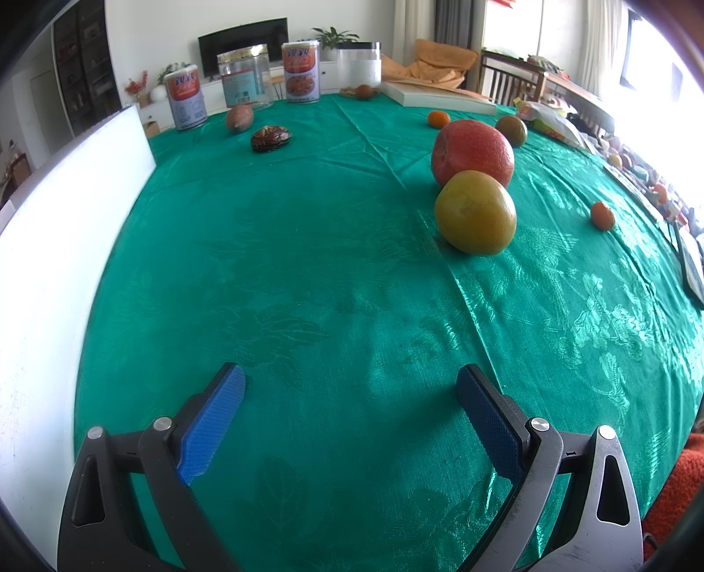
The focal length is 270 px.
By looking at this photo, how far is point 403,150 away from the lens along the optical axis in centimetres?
26.0

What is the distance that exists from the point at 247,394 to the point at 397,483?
75mm

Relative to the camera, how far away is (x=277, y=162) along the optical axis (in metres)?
0.242

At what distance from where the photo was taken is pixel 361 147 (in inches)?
10.34

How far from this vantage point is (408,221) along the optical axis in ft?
0.597

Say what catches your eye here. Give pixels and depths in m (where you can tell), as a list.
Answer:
- white board [53,246]
- big red apple [472,154]: 0.156 m
- yellow-green fruit [474,213]: 0.134 m
- green tablecloth [308,264]: 0.157 m

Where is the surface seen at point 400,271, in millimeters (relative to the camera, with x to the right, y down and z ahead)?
(27, -8, 154)

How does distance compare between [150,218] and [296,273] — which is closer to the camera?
[296,273]

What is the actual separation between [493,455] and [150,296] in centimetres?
20.1

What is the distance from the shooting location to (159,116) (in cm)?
179.5

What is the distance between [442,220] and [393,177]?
0.092 metres

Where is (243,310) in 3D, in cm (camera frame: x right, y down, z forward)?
(-5.8, 1.3, 13.7)

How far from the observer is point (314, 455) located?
0.094 m

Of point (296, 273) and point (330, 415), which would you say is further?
point (296, 273)

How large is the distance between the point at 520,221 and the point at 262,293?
0.665ft

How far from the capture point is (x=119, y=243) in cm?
17.8

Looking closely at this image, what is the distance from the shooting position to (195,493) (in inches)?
3.03

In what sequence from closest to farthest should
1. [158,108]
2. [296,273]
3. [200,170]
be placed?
[296,273] < [200,170] < [158,108]
